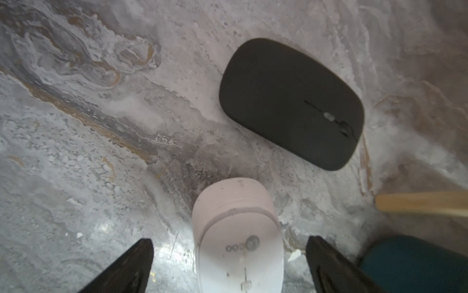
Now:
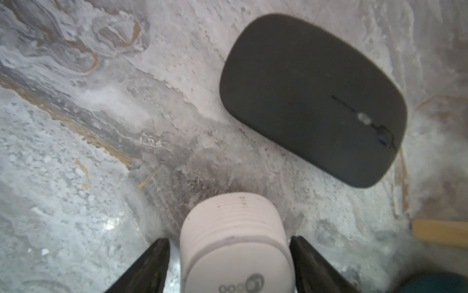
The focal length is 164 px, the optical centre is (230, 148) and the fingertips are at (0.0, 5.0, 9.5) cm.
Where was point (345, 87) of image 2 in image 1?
[314, 93]
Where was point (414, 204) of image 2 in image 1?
[376, 183]
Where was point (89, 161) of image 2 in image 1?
[114, 158]
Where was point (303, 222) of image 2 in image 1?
[289, 201]
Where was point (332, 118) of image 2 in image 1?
[305, 117]
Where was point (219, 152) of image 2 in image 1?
[220, 147]
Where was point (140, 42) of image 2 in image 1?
[153, 60]
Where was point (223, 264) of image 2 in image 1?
[228, 229]
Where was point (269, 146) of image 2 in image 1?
[260, 140]
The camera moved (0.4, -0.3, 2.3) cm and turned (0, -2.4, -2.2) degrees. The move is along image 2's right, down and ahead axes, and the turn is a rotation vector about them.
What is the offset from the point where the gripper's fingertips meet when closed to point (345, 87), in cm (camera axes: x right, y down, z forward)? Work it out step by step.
In image 1: (314, 93)
Lens distortion: small
Without the rotation = (314, 93) rotated by (0, 2.4, 2.2) degrees = (325, 95)
Shift in x = 325 - 345 = -20 px
Pixels from centre = 325 - 230 = 95 px
Depth = (focal length · move right - pixels from centre · move ahead) / shift = (164 · 0.4 - 95 · 2.3) / (-20) = (65.6 - 218.5) / (-20) = -152.9 / (-20) = 7.6 cm
Right of the camera = (x - centre x) · depth / focal length = (345 - 230) · 7.6 / 164 = 5.3 cm
Down from the camera = (y - centre y) · depth / focal length = (87 - 148) · 7.6 / 164 = -2.8 cm
From the fingertips = (right, down, depth) - fingertips = (5.3, -2.8, 7.6) - (0.0, 5.0, 9.5) = (5.3, -7.8, -1.9) cm
Between the fingers? no
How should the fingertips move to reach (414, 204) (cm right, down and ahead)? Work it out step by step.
In image 1: (376, 183)
Lens distortion: small
Without the rotation = (376, 183) rotated by (0, 2.4, 2.2) degrees = (387, 190)
Shift in x = 387 - 414 = -27 px
Pixels from centre = 387 - 230 = 157 px
Depth = (focal length · move right - pixels from centre · move ahead) / shift = (164 · 0.4 - 157 · 2.3) / (-27) = (65.6 - 361.1) / (-27) = -295.5 / (-27) = 10.9 cm
Right of the camera ≈ 12.3 cm
Down from the camera ≈ 3.5 cm
From the fingertips = (right, down, depth) - fingertips = (12.3, 3.5, 10.9) - (0.0, 5.0, 9.5) = (12.3, -1.5, 1.4) cm
Between the fingers? no
